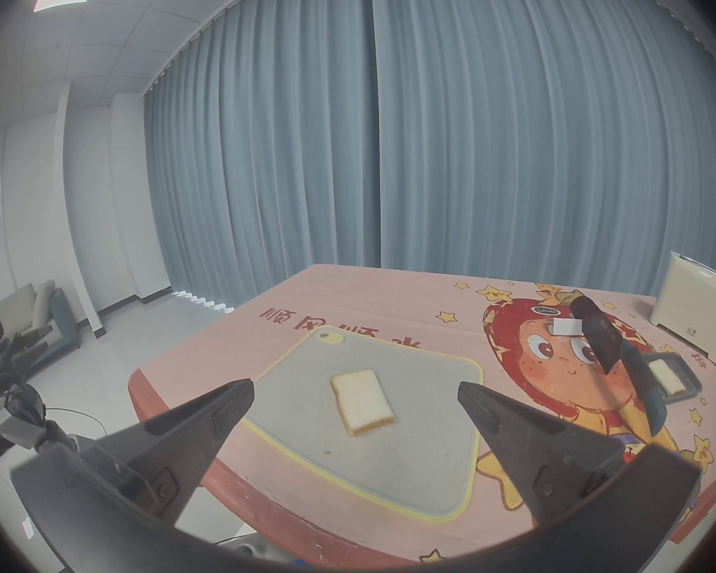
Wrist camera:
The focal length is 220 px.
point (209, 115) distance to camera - 121.6 cm.
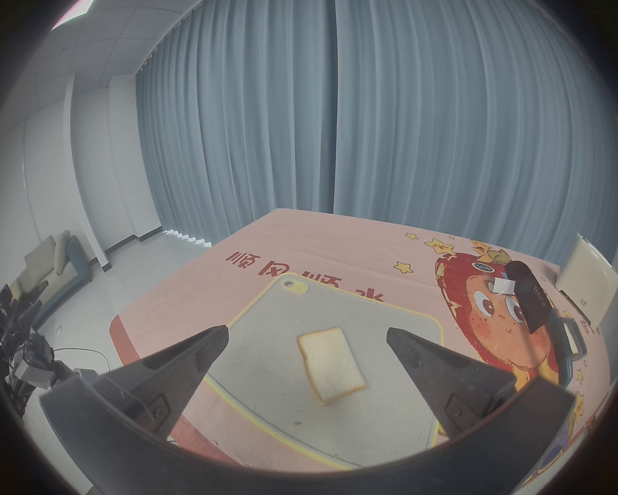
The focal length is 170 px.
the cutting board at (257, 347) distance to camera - 17.0 cm.
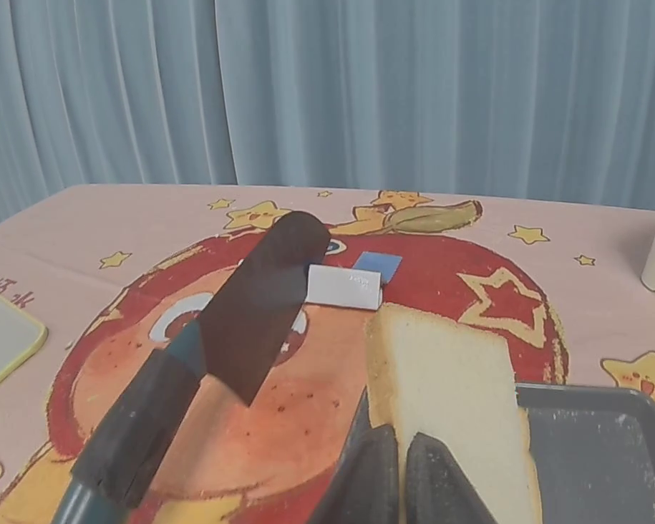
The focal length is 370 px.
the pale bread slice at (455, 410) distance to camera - 9.6 cm.
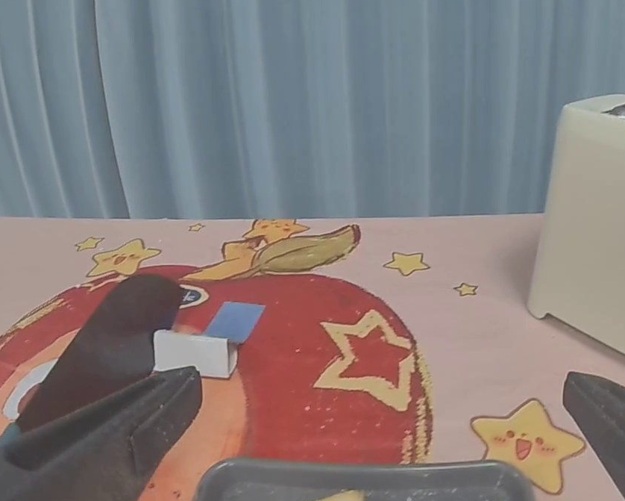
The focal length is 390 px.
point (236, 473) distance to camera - 19.0 cm.
